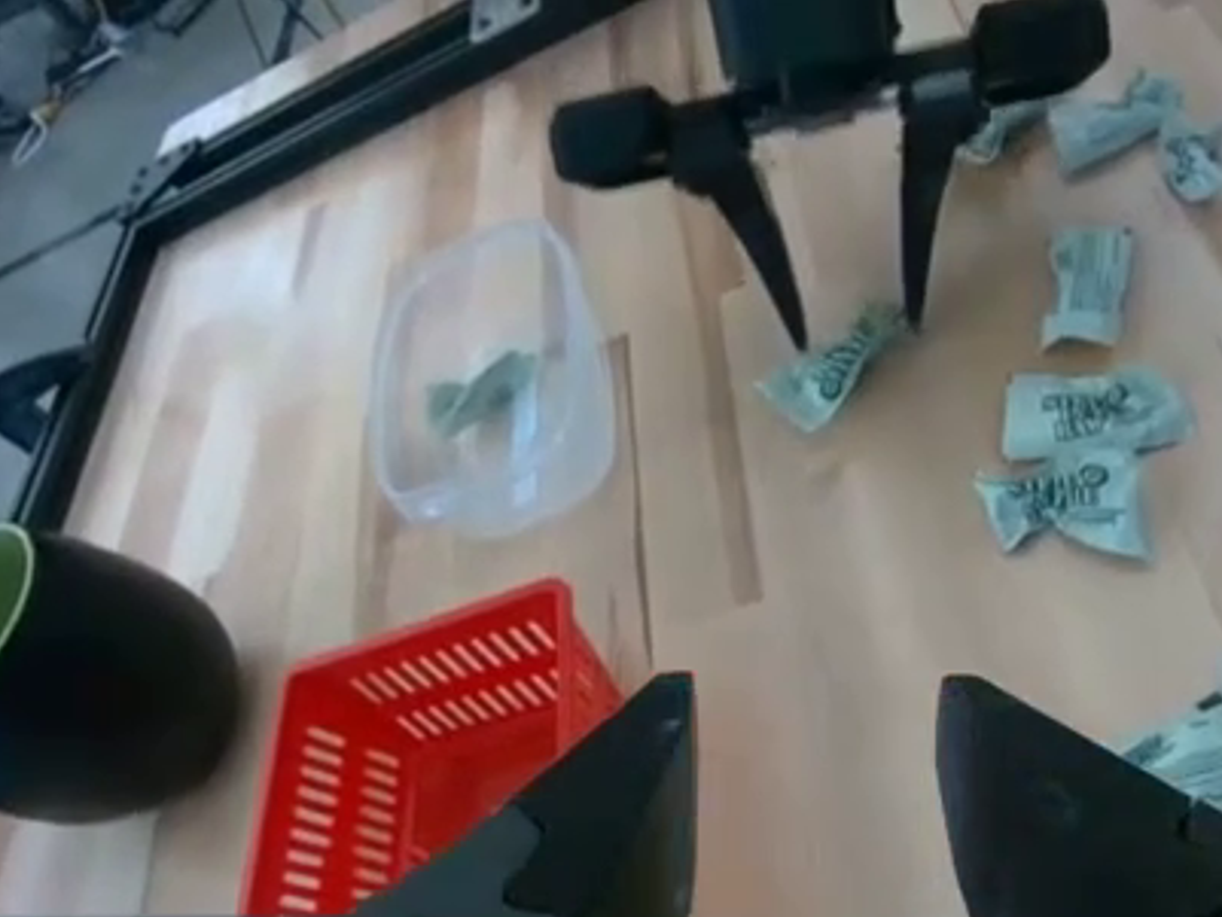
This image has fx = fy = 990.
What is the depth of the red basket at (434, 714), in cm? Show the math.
True span ≈ 11.9 cm
Edges: (258, 829), (578, 629)
Apparent span = √((578 − 258)² + (829 − 629)²) = 377 px
Depth = focal length × true span ÷ apparent span = 990 × 11.9 ÷ 377 = 31.2 cm
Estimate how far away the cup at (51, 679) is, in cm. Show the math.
True span ≈ 9.6 cm
Edges: (0, 808), (103, 550)
Apparent span = √((103 − 0)² + (808 − 550)²) = 278 px
Depth = focal length × true span ÷ apparent span = 990 × 9.6 ÷ 278 = 34.2 cm
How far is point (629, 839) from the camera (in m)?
0.069
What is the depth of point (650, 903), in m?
0.076
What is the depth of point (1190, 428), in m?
0.306
